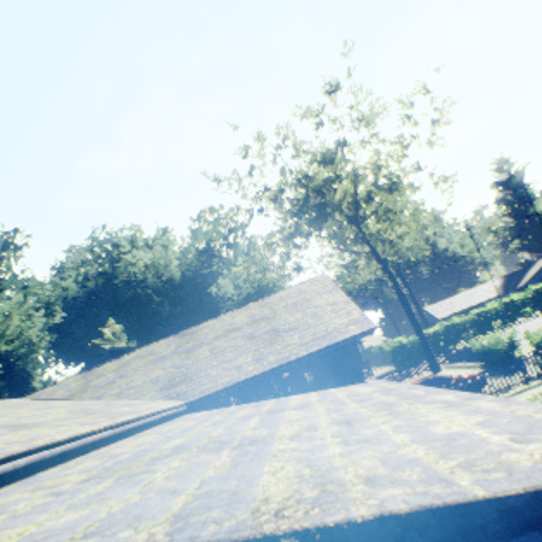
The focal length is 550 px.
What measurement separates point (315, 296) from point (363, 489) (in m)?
13.5

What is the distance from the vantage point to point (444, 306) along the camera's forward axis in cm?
7984

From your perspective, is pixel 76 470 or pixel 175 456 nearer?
pixel 175 456

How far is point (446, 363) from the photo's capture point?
45970 millimetres

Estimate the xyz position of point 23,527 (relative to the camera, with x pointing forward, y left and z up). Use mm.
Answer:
(2542, 1198, -1248)

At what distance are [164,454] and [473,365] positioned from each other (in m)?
37.3

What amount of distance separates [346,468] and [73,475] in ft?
8.78

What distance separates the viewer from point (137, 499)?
2726 mm

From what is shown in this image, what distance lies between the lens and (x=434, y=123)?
39.9 metres

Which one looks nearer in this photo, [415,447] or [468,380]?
[415,447]

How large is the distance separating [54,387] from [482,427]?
16462 mm

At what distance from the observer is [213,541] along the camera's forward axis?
1755mm

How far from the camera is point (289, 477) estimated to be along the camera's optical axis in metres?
2.60

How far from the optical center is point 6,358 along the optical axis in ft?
142

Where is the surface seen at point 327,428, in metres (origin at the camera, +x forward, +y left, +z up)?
(4.27, -0.44, -1.27)

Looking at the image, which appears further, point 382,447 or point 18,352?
point 18,352

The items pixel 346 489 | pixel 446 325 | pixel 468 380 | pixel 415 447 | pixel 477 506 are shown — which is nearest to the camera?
pixel 477 506

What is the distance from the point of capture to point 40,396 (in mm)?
16726

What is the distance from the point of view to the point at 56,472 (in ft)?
15.6

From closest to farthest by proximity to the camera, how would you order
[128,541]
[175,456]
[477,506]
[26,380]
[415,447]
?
[477,506] → [128,541] → [415,447] → [175,456] → [26,380]

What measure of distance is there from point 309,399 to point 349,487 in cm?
649

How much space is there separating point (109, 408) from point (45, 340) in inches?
1428

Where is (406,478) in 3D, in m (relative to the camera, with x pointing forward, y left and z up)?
(2.13, -0.54, -0.83)
